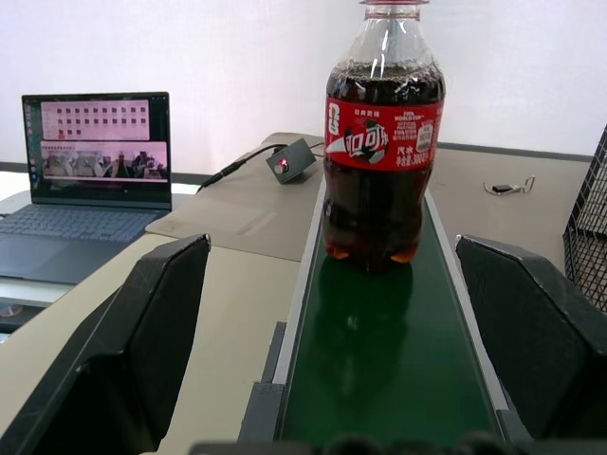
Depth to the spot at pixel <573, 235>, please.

It's roughly 385 mm from the lens.

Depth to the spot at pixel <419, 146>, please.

It's roughly 197 mm from the lens.

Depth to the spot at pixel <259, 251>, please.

It's roughly 390 mm from the lens.

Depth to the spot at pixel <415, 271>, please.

It's roughly 230 mm from the lens.

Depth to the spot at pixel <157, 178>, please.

It's roughly 786 mm from the lens.

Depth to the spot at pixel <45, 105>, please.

It's roughly 777 mm from the lens.

